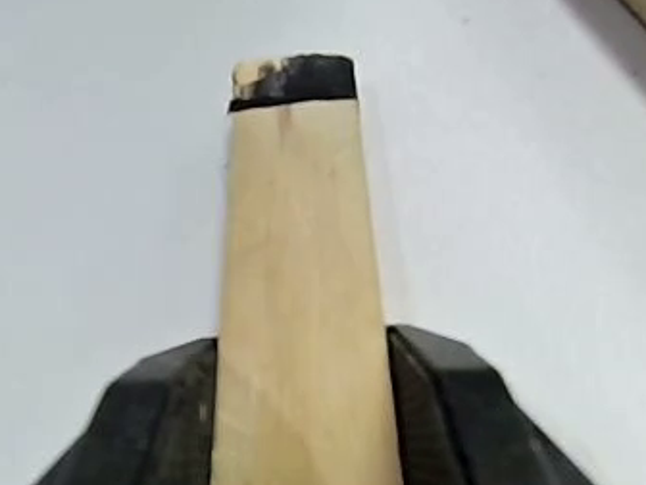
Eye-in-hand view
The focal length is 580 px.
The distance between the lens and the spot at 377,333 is 9.5 cm.
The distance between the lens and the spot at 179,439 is 7.1 cm.
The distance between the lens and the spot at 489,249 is 12.5 cm.
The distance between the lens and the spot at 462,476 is 6.1 cm.
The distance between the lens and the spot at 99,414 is 6.8 cm.
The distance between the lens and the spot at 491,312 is 11.6 cm.
